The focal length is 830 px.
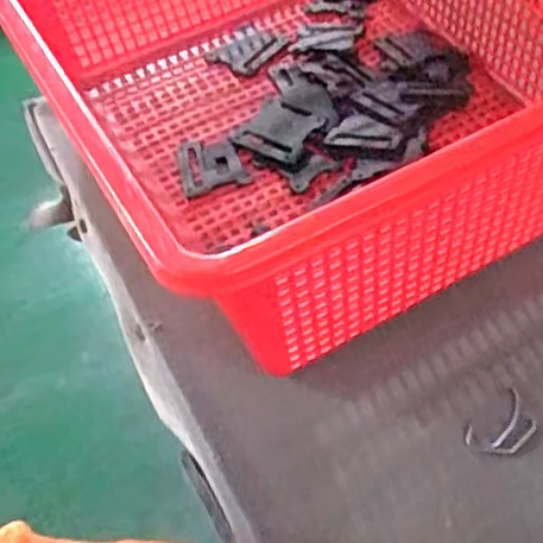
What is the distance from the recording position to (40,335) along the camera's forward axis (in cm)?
136.3

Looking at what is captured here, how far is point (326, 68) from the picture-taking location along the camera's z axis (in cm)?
58.7

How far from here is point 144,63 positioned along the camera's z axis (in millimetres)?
639

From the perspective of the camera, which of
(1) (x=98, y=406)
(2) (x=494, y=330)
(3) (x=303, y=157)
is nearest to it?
(2) (x=494, y=330)

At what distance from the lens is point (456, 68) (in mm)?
572

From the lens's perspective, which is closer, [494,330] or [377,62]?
[494,330]

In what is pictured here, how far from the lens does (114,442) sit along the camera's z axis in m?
1.27

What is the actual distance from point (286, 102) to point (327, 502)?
28.7cm

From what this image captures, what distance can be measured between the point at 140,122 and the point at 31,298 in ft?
2.81

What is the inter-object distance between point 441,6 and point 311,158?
0.18 meters

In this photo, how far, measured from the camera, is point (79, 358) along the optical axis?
1334mm

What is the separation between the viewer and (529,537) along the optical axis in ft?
1.17

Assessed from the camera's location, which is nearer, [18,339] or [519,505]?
[519,505]

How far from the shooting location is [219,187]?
0.53 meters

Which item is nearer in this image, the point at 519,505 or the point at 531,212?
the point at 519,505

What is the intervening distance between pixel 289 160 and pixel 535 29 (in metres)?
0.18

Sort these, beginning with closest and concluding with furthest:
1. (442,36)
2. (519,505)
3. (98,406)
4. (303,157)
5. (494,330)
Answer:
(519,505) → (494,330) → (303,157) → (442,36) → (98,406)

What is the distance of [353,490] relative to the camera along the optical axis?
386 mm

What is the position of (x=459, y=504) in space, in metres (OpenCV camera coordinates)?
(0.086, 0.107, 0.372)

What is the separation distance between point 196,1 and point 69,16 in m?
0.09

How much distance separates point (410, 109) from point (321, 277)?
0.712ft

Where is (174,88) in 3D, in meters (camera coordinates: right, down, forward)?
(-0.066, -0.129, 0.612)

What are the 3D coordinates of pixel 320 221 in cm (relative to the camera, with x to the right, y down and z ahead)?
(1.9, -1.9, 32.1)
